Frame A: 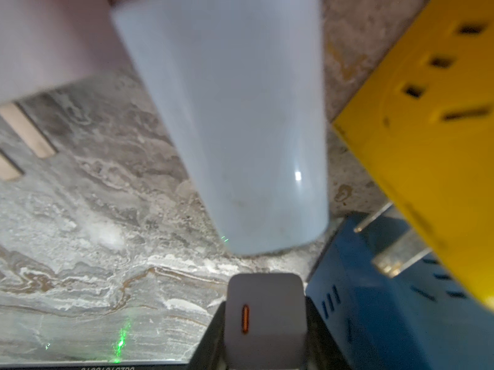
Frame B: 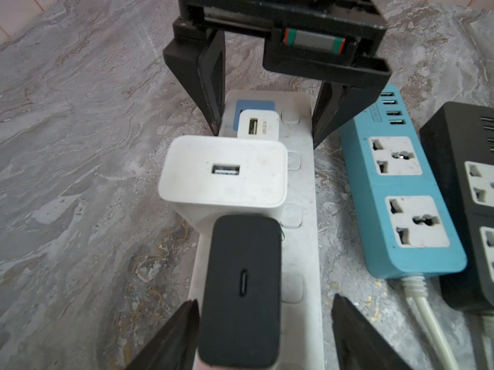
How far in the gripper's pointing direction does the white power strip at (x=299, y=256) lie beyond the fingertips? Around 3.3 cm to go.
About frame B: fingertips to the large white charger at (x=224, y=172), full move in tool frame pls 1.7 cm to the left, 5.5 cm up and 1.8 cm forward to reach the large white charger at (x=224, y=172).
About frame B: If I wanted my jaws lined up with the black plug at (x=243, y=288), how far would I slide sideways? Should be 0.8 cm to the left.
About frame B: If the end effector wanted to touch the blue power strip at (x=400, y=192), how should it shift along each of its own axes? The move is 9.6 cm to the right, 1.9 cm up and 6.8 cm forward.
